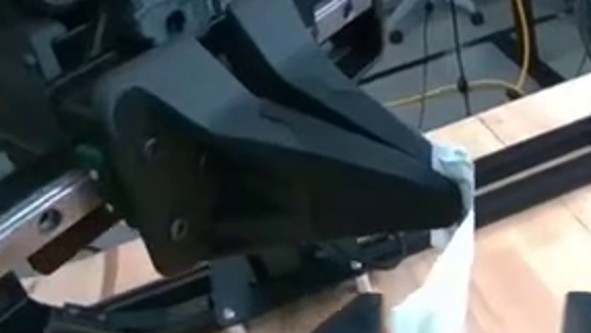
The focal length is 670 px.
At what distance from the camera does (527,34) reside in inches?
97.88

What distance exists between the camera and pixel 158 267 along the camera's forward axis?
0.585ft

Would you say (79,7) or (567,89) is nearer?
(79,7)

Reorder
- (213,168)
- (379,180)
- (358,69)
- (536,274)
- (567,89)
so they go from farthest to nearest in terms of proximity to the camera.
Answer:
(567,89)
(536,274)
(358,69)
(213,168)
(379,180)

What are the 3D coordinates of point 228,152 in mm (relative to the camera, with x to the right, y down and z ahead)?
(-15, -3, 163)

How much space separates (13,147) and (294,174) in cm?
8.6

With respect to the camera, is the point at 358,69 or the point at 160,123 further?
the point at 358,69

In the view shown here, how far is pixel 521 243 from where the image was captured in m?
0.53

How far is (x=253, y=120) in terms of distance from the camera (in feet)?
0.54

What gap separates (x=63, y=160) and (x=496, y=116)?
0.61m

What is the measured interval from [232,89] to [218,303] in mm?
408

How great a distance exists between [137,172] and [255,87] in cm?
3.9

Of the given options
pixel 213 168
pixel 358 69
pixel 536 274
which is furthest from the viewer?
pixel 536 274

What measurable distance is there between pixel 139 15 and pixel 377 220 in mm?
82

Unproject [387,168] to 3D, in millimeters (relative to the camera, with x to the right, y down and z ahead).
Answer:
(21, 1, 153)

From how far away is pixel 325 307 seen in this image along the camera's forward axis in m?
0.55

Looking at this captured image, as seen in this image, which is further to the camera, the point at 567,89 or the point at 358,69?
the point at 567,89

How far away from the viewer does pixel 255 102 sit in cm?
16.8

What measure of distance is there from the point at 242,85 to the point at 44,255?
0.199 ft

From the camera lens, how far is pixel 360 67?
0.851ft

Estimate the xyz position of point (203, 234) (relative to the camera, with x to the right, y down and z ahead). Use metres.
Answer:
(-0.023, 0.018, 0.183)

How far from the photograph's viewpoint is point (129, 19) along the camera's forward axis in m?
0.18

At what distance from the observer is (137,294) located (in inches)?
24.01
